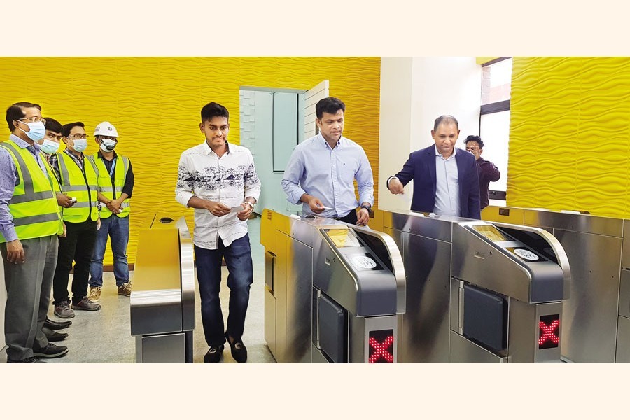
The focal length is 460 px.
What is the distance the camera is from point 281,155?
30.5ft

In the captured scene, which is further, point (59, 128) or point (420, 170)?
point (59, 128)

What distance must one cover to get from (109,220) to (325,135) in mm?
2610

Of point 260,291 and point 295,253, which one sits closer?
point 295,253

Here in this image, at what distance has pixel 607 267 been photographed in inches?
104

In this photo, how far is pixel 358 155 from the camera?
2.91 m

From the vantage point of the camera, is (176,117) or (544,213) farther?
(176,117)

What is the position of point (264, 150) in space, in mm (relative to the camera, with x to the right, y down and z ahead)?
(-1006, -1173, 9125)

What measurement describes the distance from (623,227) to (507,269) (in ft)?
3.40

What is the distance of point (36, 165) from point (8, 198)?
0.30 meters

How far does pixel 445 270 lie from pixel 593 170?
2.38m

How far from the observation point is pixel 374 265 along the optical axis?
1777 millimetres

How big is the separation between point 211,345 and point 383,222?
1.31 m

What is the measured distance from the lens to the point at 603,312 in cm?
273

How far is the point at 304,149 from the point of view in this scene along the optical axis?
9.32 feet

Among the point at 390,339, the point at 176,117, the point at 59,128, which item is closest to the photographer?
the point at 390,339

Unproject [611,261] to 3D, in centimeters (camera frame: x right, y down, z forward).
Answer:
(169, 29, 263)

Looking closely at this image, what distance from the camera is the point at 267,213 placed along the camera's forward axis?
9.89 feet

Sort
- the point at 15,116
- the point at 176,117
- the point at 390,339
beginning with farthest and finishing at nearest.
the point at 176,117, the point at 15,116, the point at 390,339

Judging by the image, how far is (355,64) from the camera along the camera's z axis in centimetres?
621

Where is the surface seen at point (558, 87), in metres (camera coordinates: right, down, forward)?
(2.26, -1.14, 4.28)

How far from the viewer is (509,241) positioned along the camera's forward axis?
2.12 meters

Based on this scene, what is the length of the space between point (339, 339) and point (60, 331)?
2.62 m
